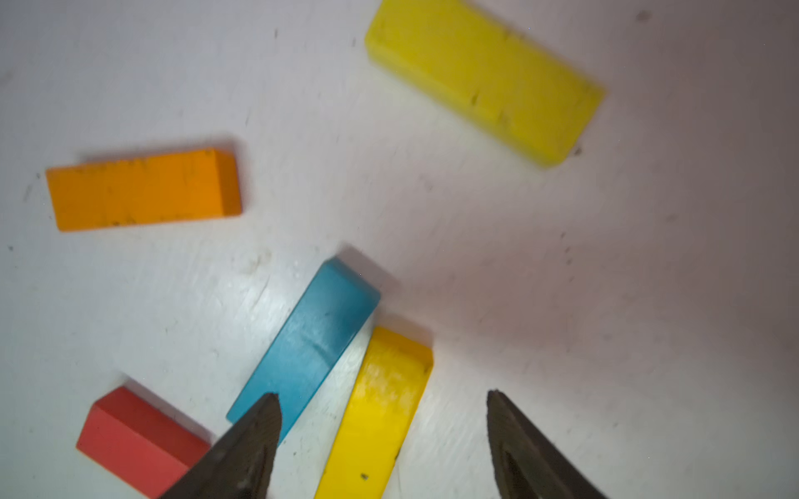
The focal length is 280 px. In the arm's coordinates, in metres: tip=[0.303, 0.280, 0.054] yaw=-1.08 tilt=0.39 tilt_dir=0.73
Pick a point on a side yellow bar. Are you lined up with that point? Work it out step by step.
Side yellow bar: pixel (398, 362)
Spot straight below the gripper: (398, 366)
Gap right in the picture: about 0.000 m
Gap up in the picture: about 0.001 m
Picture right, in the arm's axes = (cos(yaw), sin(yaw)) = (cos(-1.08), sin(-1.08)) = (0.471, -0.882)
Picture up, in the arm's axes = (-sin(yaw), cos(yaw)) = (0.882, 0.471)
Move = gap right * picture right + gap up * picture up = 0.000 * (0.471, -0.882) + 0.001 * (0.882, 0.471) = (0.001, 0.000) m
Target = tip + move = (0.303, 0.280) + (0.001, 0.000) = (0.304, 0.280) m
Distance to move = sqrt(0.001^2 + 0.000^2) = 0.001 m
Lined up (within 0.02 m)? 0.001 < 0.02, so yes
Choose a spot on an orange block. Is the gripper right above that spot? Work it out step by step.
Orange block: pixel (184, 186)
Spot straight below the gripper: (398, 366)
Gap right in the picture: about -0.094 m
Gap up in the picture: about 0.073 m
Picture right, in the arm's axes = (cos(yaw), sin(yaw)) = (cos(-1.08), sin(-1.08)) = (0.471, -0.882)
Picture up, in the arm's axes = (-sin(yaw), cos(yaw)) = (0.882, 0.471)
Move = gap right * picture right + gap up * picture up = -0.094 * (0.471, -0.882) + 0.073 * (0.882, 0.471) = (0.020, 0.117) m
Target = tip + move = (0.303, 0.280) + (0.020, 0.117) = (0.323, 0.397) m
Distance to move = sqrt(0.020^2 + 0.117^2) = 0.119 m
Lined up (within 0.02 m)? 0.119 >= 0.02, so no
